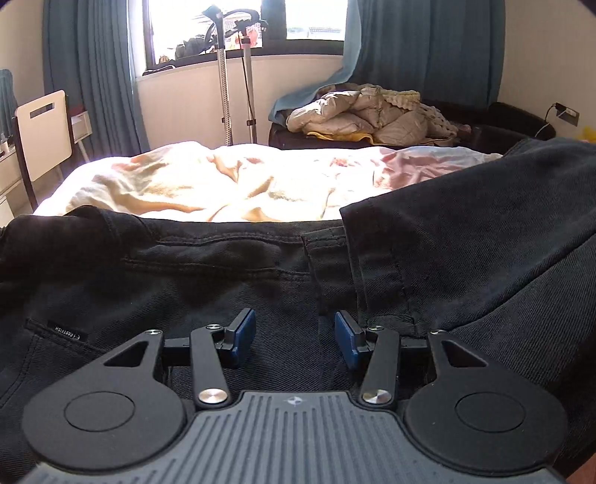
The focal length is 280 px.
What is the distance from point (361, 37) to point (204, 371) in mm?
1570

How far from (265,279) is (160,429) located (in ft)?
0.44

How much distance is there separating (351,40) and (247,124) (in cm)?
74.5

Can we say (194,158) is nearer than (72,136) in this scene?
Yes

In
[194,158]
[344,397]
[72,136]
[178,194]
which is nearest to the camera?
[344,397]

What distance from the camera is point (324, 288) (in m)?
0.17

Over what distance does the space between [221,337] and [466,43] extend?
206.6 cm

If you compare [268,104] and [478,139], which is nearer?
[478,139]

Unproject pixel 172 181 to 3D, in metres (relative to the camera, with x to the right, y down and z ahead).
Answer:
(-0.179, -0.099, 0.374)

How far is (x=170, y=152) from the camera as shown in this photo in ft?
1.39

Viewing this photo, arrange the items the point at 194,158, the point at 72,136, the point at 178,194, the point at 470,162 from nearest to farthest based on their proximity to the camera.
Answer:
1. the point at 178,194
2. the point at 194,158
3. the point at 470,162
4. the point at 72,136

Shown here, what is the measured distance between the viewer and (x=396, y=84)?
135.8 cm

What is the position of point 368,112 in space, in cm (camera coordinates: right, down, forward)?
(32.0, -58.9, 107.7)

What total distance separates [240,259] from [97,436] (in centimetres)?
15.2

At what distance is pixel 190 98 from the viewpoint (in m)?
1.37

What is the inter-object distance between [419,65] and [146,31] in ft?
5.56

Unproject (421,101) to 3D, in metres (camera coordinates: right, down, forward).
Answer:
(0.780, -0.907, 1.417)

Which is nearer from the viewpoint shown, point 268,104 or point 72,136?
point 72,136

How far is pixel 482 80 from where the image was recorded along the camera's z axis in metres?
1.33

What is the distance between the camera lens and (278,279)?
0.583 feet

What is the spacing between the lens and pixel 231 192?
1.237 ft

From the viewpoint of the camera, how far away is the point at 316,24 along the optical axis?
128.7 cm

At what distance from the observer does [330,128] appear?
3.478ft
